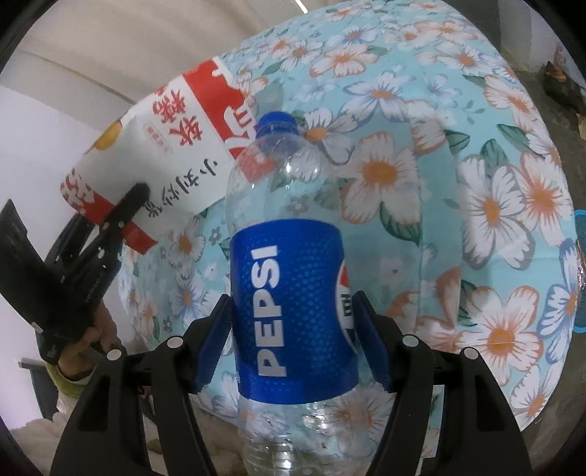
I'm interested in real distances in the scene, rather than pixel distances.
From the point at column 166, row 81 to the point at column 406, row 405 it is 150 centimeters.
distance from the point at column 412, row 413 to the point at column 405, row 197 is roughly 12 centimeters
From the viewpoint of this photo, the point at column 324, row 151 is 16 centimeters away.
